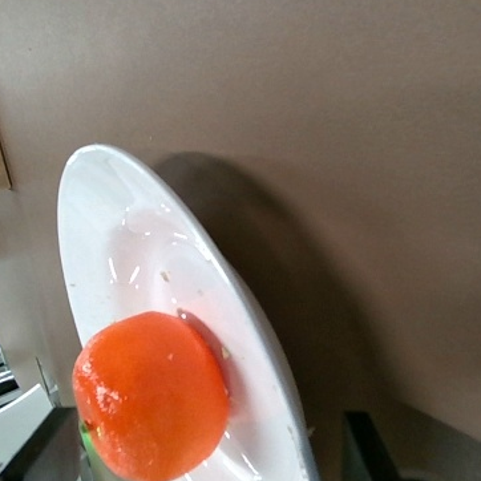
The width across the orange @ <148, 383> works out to 0.06 meters.
